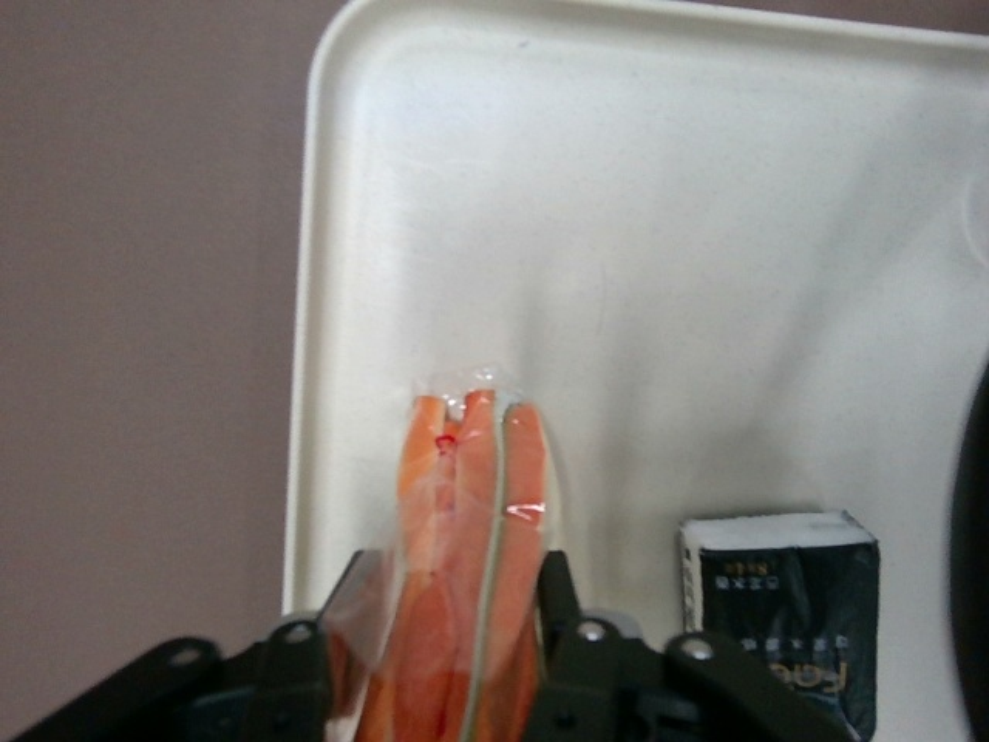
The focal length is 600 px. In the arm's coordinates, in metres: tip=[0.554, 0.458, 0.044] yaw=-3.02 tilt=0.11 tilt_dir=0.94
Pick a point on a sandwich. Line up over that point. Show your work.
Sandwich: pixel (472, 495)
Spot straight below the gripper: (463, 576)
Offset right in the picture ~ 0.002 m
Offset up in the picture ~ 0.020 m
Picture right, in the arm's axes = (cos(yaw), sin(yaw)) = (cos(-3.02), sin(-3.02)) = (-0.993, -0.121)
Picture up, in the arm's axes = (-sin(yaw), cos(yaw)) = (0.121, -0.993)
Move = offset right * picture right + offset up * picture up = 0.002 * (-0.993, -0.121) + 0.020 * (0.121, -0.993) = (0.000, -0.020) m
Target = tip + move = (0.554, 0.458) + (0.000, -0.020) = (0.554, 0.438) m
Distance to move = sqrt(0.000**2 + (-0.020)**2) = 0.02000 m
Lined up before the move (within 0.02 m)? 0.02000 >= 0.02, so no
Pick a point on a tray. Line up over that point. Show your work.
Tray: pixel (649, 234)
Spot straight below the gripper: (463, 576)
Offset right in the picture ~ 0.054 m
Offset up in the picture ~ 0.087 m
Picture right, in the arm's axes = (cos(yaw), sin(yaw)) = (cos(-3.02), sin(-3.02)) = (-0.993, -0.121)
Picture up, in the arm's axes = (-sin(yaw), cos(yaw)) = (0.121, -0.993)
Move = offset right * picture right + offset up * picture up = 0.054 * (-0.993, -0.121) + 0.087 * (0.121, -0.993) = (-0.043, -0.093) m
Target = tip + move = (0.554, 0.458) + (-0.043, -0.093) = (0.511, 0.365) m
Distance to move = sqrt((-0.043)**2 + (-0.093)**2) = 0.102 m
Lined up before the move (within 0.02 m)? 0.102 >= 0.02, so no
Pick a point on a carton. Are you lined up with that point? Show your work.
Carton: pixel (781, 609)
Spot straight below the gripper: (463, 576)
Offset right in the picture ~ 0.091 m
Offset up in the picture ~ -0.023 m
Picture right, in the arm's axes = (cos(yaw), sin(yaw)) = (cos(-3.02), sin(-3.02)) = (-0.993, -0.121)
Picture up, in the arm's axes = (-sin(yaw), cos(yaw)) = (0.121, -0.993)
Move = offset right * picture right + offset up * picture up = 0.091 * (-0.993, -0.121) + (-0.023) * (0.121, -0.993) = (-0.093, 0.012) m
Target = tip + move = (0.554, 0.458) + (-0.093, 0.012) = (0.461, 0.470) m
Distance to move = sqrt((-0.093)**2 + 0.012**2) = 0.094 m
Lined up (within 0.02 m)? 0.094 >= 0.02, so no
